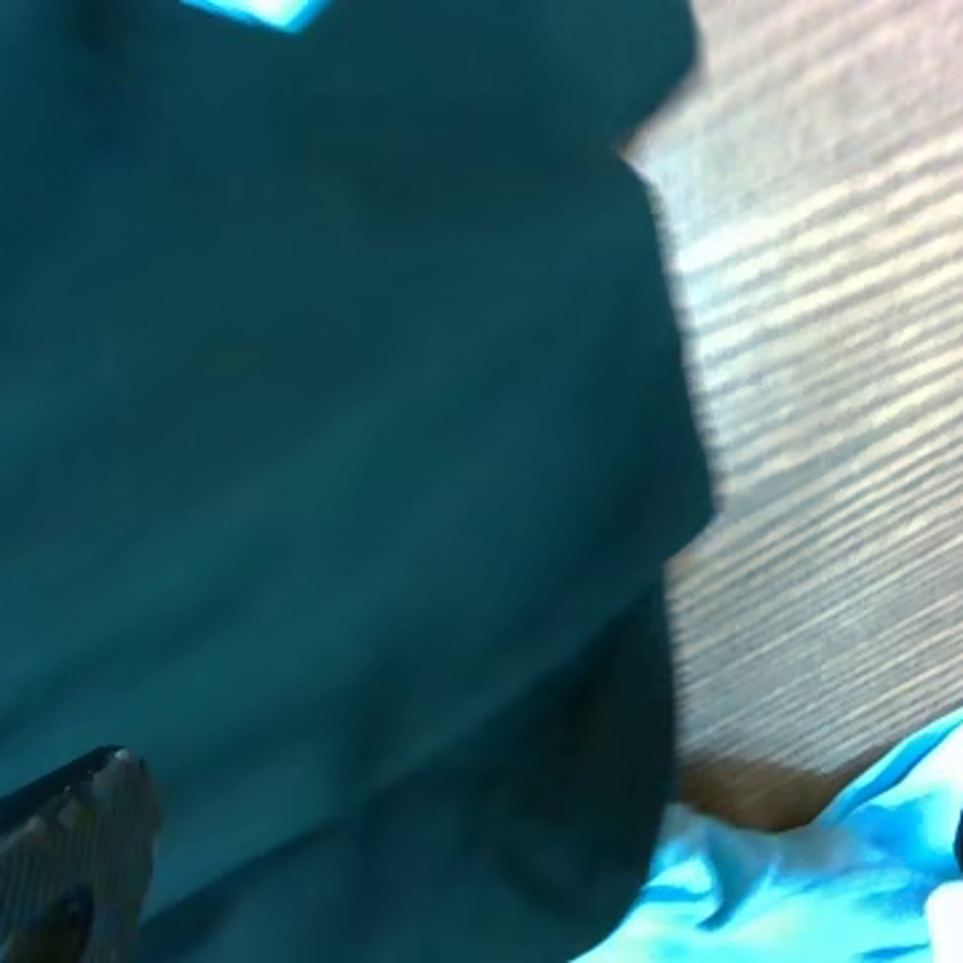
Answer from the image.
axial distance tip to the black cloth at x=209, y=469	162 millimetres.
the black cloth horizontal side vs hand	Left.
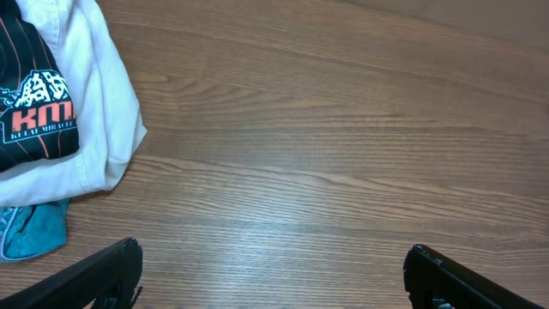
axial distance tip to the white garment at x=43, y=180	146 millimetres.
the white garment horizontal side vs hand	Left.
